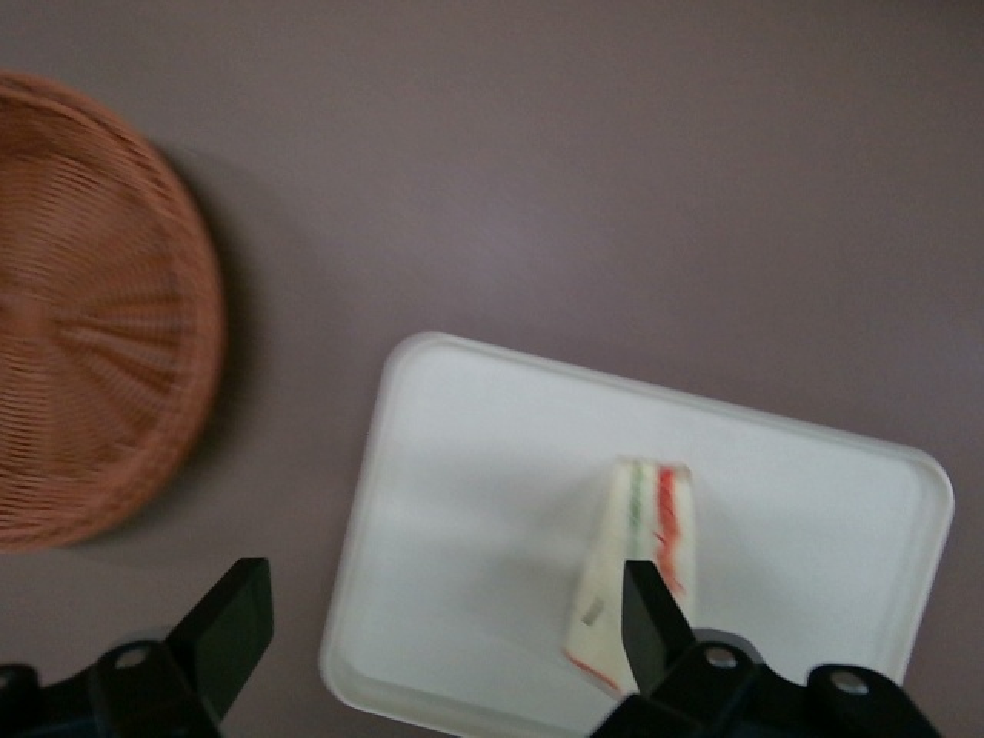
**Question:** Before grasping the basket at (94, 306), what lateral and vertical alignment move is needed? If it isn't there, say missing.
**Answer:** left by 25.9 cm, up by 5.9 cm

